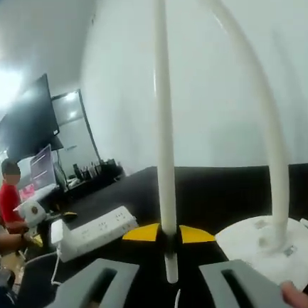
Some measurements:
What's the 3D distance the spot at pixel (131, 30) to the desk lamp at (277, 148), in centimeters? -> ~85.9 centimeters.
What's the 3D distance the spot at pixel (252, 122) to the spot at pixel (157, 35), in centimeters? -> ~35.1 centimeters.
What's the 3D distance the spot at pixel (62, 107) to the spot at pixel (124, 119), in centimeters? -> ~213.7 centimeters.
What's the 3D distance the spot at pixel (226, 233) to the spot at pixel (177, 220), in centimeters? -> ~12.1 centimeters.
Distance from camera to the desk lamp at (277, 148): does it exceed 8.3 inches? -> Nope.
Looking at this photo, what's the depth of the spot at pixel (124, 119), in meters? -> ~1.039 meters.
